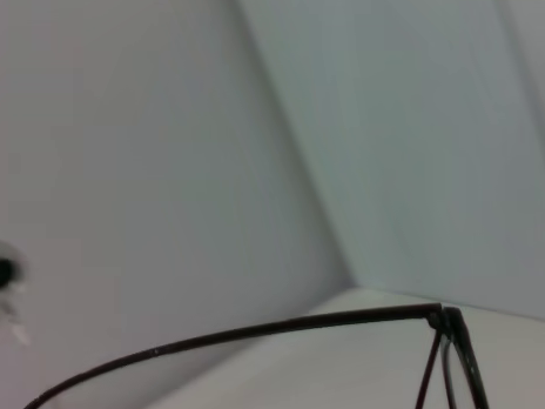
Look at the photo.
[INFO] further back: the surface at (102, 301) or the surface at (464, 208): the surface at (102, 301)
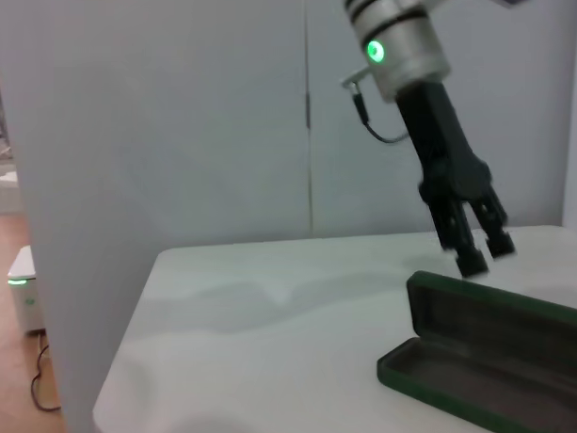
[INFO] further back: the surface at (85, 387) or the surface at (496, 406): the surface at (85, 387)
